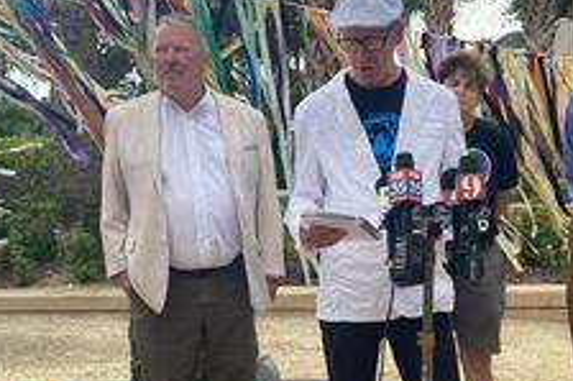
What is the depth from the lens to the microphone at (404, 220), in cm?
260.4
